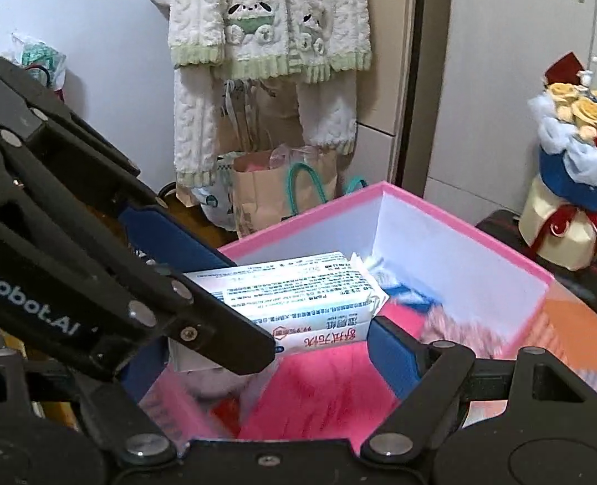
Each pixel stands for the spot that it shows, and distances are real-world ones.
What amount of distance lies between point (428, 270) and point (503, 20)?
710 millimetres

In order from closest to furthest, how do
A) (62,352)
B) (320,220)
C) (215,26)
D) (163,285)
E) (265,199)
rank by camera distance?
1. (62,352)
2. (163,285)
3. (320,220)
4. (215,26)
5. (265,199)

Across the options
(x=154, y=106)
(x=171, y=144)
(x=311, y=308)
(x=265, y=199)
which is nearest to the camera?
(x=311, y=308)

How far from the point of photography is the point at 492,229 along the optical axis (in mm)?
841

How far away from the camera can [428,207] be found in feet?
1.277

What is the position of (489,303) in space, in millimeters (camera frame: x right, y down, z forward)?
(183, 58, 363)

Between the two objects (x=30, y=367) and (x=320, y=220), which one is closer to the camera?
(x=30, y=367)

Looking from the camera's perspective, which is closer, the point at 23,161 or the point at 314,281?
the point at 23,161

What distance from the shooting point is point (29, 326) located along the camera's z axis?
66mm

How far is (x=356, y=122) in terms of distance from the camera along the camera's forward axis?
1286 mm

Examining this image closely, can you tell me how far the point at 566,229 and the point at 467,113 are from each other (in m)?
0.397

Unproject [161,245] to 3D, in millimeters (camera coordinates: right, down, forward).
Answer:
(-59, 1, 173)

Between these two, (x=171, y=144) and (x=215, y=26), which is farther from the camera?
(x=171, y=144)

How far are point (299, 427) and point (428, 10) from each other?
3.811 feet

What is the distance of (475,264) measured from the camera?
36.5cm

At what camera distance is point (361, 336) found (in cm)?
14.8

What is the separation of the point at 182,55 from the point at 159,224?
2.655 feet

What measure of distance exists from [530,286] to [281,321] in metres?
0.281

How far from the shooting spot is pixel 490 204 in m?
0.979

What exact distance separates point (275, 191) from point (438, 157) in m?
0.462

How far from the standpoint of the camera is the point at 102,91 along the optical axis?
1288 mm

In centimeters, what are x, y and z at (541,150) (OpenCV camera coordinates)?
(44.7, -16.3, 65.0)

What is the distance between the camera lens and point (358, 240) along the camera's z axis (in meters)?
0.441
